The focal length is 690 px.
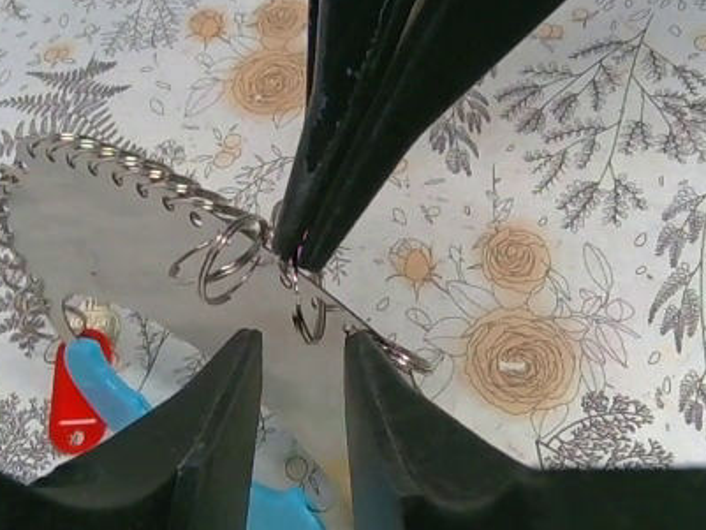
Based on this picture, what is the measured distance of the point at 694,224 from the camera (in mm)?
267

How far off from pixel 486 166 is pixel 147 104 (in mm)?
162

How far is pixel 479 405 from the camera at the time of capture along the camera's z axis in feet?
0.799

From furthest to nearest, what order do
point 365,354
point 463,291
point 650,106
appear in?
point 650,106
point 463,291
point 365,354

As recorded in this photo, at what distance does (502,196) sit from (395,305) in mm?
64

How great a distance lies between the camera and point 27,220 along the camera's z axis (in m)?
0.203

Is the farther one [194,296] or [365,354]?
[194,296]

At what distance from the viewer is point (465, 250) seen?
0.272 m

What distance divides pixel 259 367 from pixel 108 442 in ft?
0.162

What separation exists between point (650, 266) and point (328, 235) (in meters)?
0.176

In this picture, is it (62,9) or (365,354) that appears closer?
(365,354)

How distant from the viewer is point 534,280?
26.3 cm

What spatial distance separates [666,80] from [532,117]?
0.196 feet

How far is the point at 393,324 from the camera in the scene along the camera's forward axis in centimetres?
26.1

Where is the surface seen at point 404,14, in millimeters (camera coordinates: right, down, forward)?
(7, -36, 97)

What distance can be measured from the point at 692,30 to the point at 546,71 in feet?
0.223

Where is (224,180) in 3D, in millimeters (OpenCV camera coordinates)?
(-57, -37, 299)

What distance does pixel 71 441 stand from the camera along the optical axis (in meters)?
0.248

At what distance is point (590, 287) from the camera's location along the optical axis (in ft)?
0.853

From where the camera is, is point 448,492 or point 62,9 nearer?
point 448,492

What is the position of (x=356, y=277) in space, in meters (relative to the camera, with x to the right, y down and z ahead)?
(0.001, 0.005, 0.271)

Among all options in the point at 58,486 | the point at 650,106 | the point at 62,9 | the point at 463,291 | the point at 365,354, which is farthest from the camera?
the point at 62,9

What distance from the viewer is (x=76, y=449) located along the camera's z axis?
0.247 m
